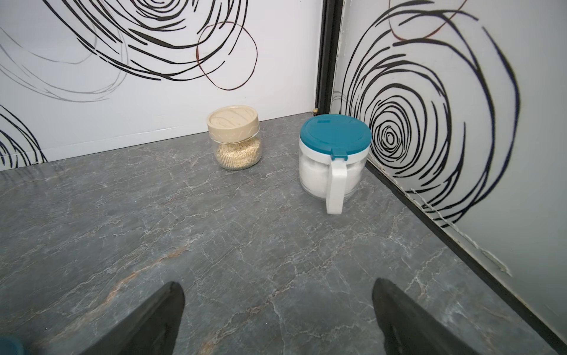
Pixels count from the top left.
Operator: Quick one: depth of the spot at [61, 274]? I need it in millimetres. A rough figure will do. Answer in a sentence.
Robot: It's 212 millimeters away.
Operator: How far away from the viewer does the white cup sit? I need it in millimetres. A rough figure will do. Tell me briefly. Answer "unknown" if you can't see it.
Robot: Maybe 205 millimeters.
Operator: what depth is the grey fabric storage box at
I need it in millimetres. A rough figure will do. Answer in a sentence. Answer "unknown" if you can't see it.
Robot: unknown
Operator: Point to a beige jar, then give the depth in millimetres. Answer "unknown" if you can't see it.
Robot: [234, 138], 284 millimeters
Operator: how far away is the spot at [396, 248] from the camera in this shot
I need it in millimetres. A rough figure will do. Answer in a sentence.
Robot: I'd estimate 213 millimeters.
